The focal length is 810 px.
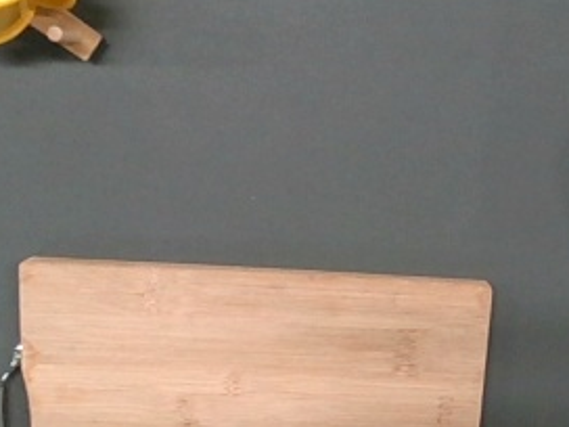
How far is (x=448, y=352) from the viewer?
56.9 centimetres

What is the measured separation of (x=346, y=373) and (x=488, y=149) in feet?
0.620

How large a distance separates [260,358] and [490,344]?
0.169 m

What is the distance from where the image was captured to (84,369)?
0.592 m

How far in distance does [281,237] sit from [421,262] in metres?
0.102

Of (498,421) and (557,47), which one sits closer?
(557,47)

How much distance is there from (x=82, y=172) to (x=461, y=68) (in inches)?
10.70

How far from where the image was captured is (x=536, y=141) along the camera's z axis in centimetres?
56.0

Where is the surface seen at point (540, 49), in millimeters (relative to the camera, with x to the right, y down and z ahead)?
(177, -113, 552)

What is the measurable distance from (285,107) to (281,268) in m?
0.113

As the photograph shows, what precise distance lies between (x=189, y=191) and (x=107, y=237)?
6.7 centimetres

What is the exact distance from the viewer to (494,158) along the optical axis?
0.564 meters

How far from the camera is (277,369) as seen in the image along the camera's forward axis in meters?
0.583

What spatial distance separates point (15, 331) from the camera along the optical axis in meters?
0.601

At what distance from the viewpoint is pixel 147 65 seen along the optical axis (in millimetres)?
569

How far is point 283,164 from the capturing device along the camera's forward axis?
1.880 feet

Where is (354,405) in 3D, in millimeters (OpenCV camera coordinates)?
(51, 140, 582)

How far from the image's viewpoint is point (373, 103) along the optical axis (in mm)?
564

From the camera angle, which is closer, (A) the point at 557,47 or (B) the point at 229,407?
(A) the point at 557,47

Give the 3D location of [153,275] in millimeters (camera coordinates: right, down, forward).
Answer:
(-91, 44, 579)
